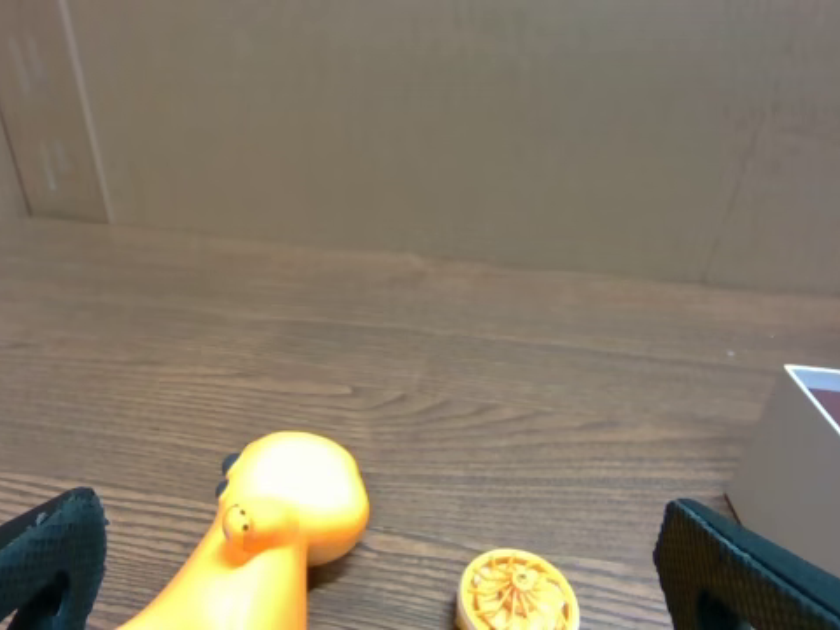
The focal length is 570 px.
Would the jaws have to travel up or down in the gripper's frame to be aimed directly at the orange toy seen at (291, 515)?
down
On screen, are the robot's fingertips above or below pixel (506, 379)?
below
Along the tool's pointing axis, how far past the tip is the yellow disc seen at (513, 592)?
98 mm
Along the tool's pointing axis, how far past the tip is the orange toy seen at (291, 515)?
101 mm
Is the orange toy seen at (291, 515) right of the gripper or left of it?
left
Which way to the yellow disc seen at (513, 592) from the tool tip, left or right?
right
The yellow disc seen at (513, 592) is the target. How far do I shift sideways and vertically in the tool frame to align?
right 56 mm, down 144 mm
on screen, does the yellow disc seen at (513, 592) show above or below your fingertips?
below
